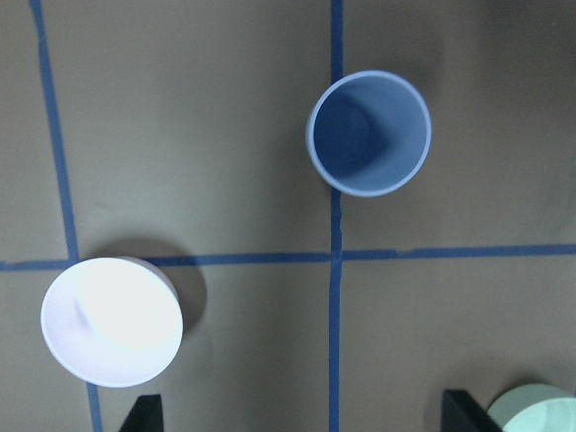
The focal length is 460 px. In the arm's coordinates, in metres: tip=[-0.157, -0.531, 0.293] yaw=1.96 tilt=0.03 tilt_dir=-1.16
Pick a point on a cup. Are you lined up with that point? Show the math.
Cup: pixel (110, 317)
Spot straight below the gripper: (285, 265)
Error right in the image ≈ -0.175 m
Error up in the image ≈ -0.053 m
Image right, in the arm's axes = (cos(yaw), sin(yaw)) = (cos(1.96), sin(1.96)) = (-0.379, 0.925)
Image up, in the arm's axes = (-sin(yaw), cos(yaw)) = (-0.925, -0.379)
Move = error right · image right + error up · image up = -0.175 · (-0.379, 0.925) + (-0.053) · (-0.925, -0.379) = (0.115, -0.142) m
Goal = tip + move = (-0.157, -0.531) + (0.115, -0.142) = (-0.042, -0.673) m
Distance to move = √(0.115² + (-0.142)²) = 0.183 m
Lined up (within 0.02 m)? 0.183 ≥ 0.02, so no
